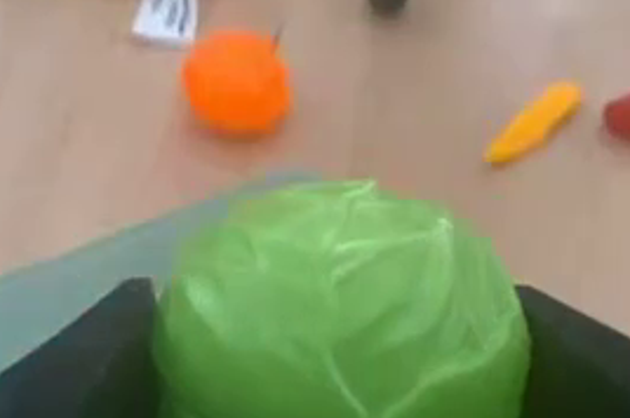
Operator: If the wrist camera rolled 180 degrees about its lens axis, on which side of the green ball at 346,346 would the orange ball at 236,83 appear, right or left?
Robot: right
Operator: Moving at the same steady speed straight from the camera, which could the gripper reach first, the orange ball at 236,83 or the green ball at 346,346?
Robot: the green ball
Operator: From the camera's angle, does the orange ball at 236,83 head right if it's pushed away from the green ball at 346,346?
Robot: no
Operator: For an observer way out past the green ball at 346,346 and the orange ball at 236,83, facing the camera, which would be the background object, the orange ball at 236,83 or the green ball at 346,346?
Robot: the green ball
